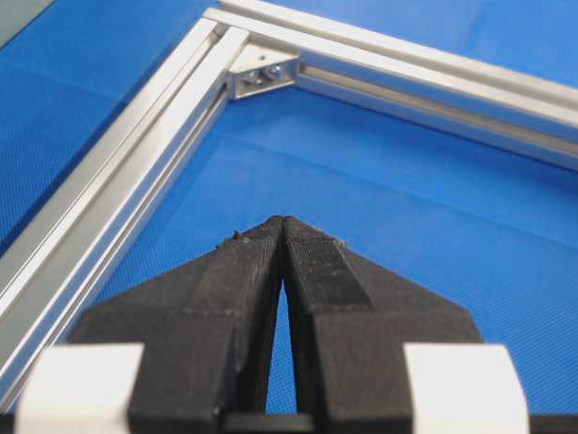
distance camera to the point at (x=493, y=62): 14.0 inches
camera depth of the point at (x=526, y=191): 11.5 inches
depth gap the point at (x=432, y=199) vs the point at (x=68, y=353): 8.6 inches
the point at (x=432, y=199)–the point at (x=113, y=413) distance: 9.5 inches
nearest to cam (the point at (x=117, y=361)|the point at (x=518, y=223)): the point at (x=117, y=361)
